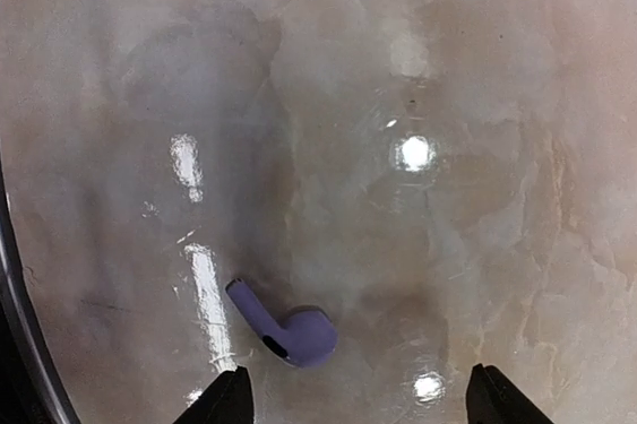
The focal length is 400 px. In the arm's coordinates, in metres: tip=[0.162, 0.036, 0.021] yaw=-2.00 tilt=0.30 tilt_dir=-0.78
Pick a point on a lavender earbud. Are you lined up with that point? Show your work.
Lavender earbud: pixel (306, 337)
Spot straight below the gripper: (352, 353)
Gap right in the image ~ -0.013 m
Gap up in the image ~ 0.008 m
Image right, in the arm's axes = (cos(yaw), sin(yaw)) = (cos(-2.00), sin(-2.00)) = (-0.416, -0.909)
Image up, in the arm's axes = (-sin(yaw), cos(yaw)) = (0.909, -0.416)
Move = gap right * image right + gap up * image up = -0.013 * (-0.416, -0.909) + 0.008 * (0.909, -0.416) = (0.013, 0.008) m
Goal = tip + move = (0.162, 0.036) + (0.013, 0.008) = (0.175, 0.044) m
Length of the move = sqrt(0.013**2 + 0.008**2) = 0.015 m
Lined up (within 0.02 m)? 0.015 < 0.02, so yes
